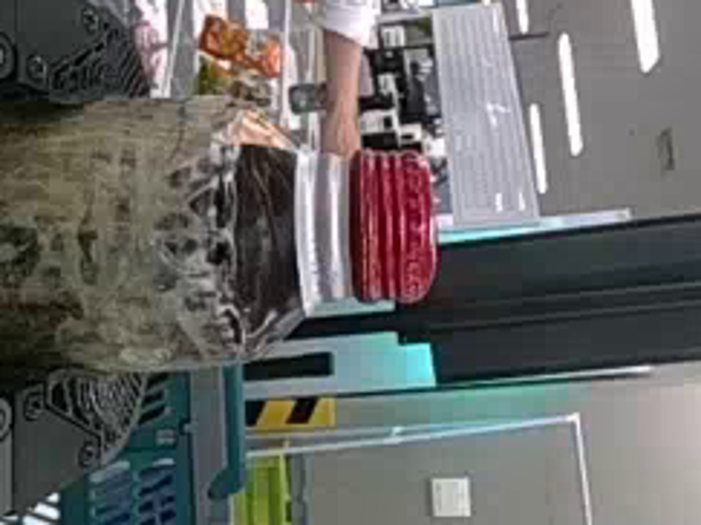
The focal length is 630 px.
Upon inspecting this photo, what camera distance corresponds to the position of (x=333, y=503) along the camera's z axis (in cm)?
220.9

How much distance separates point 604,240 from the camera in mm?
1473

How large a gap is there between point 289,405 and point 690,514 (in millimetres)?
1373

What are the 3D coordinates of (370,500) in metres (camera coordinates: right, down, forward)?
(0.072, 0.820, 2.184)

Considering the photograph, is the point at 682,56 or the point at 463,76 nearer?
the point at 463,76

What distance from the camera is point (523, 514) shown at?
2.09 m

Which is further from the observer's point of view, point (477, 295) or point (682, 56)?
point (682, 56)

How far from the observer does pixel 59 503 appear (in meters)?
0.52

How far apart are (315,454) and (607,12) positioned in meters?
4.30

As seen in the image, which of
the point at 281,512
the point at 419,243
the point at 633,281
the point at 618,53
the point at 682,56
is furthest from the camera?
the point at 618,53

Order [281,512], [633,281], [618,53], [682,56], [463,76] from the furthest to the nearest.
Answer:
[618,53]
[682,56]
[281,512]
[463,76]
[633,281]

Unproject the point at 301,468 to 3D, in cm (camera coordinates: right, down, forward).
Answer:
(-16.4, 69.7, 215.1)

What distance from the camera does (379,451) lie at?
2.19m

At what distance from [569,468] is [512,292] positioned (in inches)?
38.14

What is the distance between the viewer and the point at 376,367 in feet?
7.29

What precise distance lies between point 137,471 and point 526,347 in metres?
1.10

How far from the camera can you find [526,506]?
208.7 cm

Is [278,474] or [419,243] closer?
[419,243]

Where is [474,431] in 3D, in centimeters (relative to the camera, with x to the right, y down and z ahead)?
(38.2, 51.7, 192.8)

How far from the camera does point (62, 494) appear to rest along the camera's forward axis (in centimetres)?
52.3

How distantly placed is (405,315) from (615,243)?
533 mm

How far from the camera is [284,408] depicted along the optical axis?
225.0cm

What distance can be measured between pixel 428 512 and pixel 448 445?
23.3 centimetres
